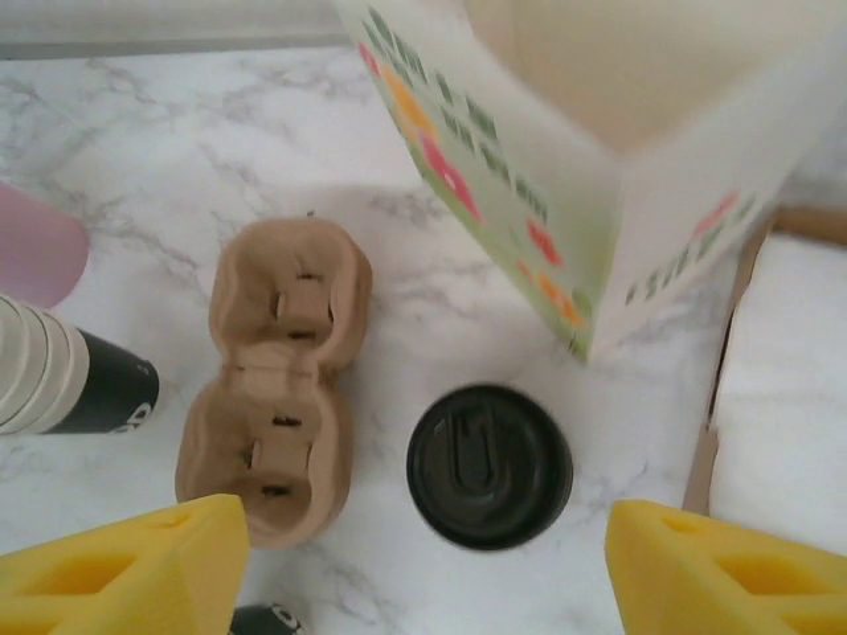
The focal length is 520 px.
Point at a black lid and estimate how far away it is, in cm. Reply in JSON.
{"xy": [490, 468], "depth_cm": 26.6}
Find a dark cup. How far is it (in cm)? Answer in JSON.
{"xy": [257, 615], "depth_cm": 32.6}
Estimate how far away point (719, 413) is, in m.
0.312
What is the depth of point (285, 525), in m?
0.313
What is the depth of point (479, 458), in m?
0.268
